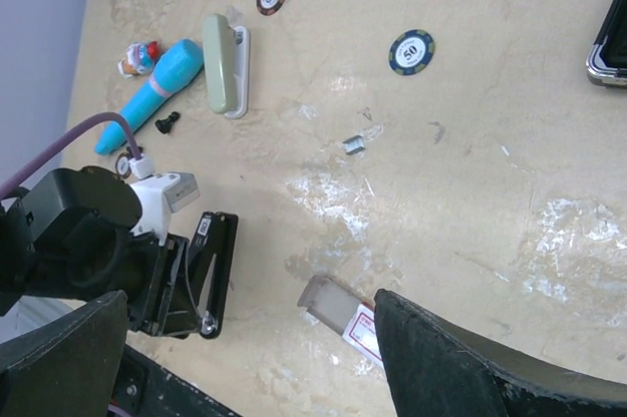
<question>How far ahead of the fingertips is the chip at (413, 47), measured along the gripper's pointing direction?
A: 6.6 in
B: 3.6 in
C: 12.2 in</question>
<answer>C</answer>
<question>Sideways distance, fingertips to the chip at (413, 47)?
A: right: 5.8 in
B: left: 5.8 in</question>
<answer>A</answer>
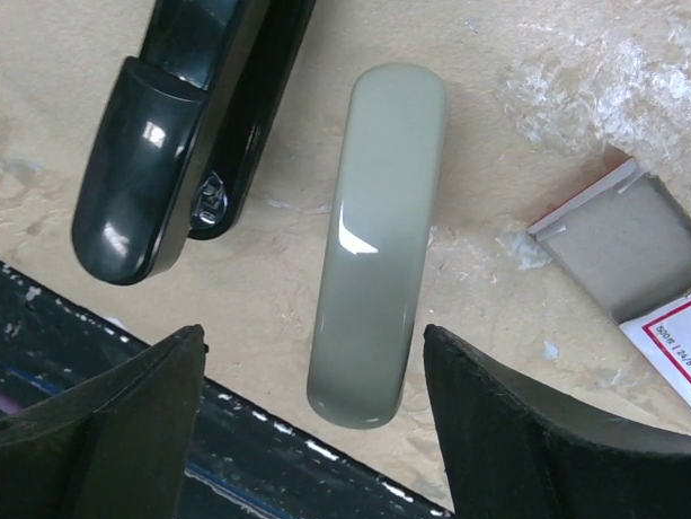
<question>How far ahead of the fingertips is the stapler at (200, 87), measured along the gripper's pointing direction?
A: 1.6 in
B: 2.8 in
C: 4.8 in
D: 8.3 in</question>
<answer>A</answer>
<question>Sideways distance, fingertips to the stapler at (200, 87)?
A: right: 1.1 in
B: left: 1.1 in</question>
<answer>B</answer>
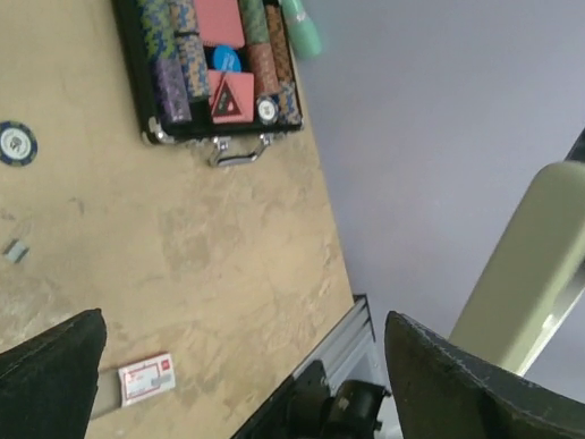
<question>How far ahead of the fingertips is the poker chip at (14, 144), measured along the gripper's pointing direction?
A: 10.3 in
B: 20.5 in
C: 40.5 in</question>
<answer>A</answer>
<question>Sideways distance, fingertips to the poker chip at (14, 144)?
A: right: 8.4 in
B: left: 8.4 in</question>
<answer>B</answer>
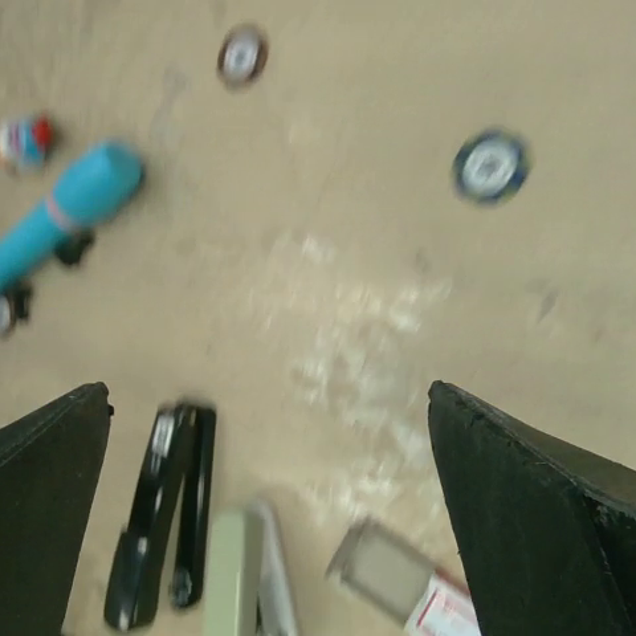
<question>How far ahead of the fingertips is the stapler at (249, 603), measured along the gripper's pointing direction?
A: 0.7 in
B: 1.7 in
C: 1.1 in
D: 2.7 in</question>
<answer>B</answer>
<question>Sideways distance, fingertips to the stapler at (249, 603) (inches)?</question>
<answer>left: 0.5 in</answer>
